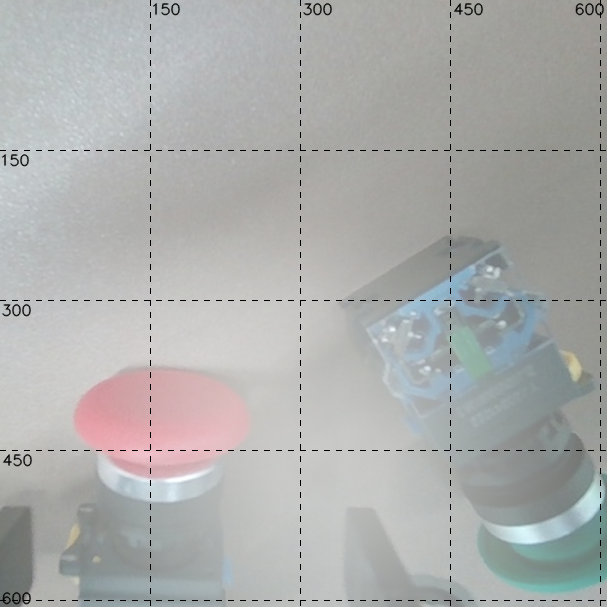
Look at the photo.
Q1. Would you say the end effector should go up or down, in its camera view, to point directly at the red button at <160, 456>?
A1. Up

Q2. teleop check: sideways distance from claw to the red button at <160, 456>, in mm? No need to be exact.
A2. 3 millimeters left

